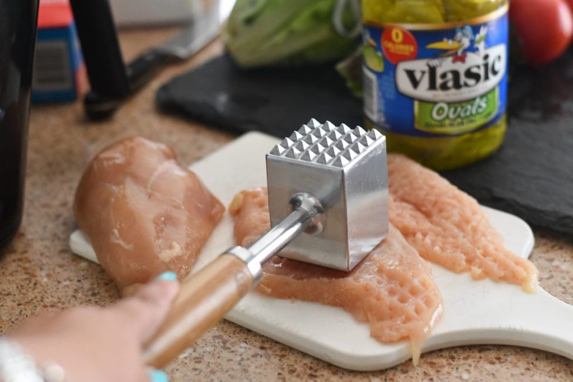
Question: will need to grip the blue jar label, how wide is it
Tell me briefly.
Answer: Around 8.9 cm across.

Question: Width of the whole chicken breast near (144, 211) please. Tell me briefly.
Answer: 8.3 cm

Question: How far away does the raw chicken breast near (356, 289) sit from the point where this was shot? Tell me briefly.
Answer: Estimated at 55.4 cm.

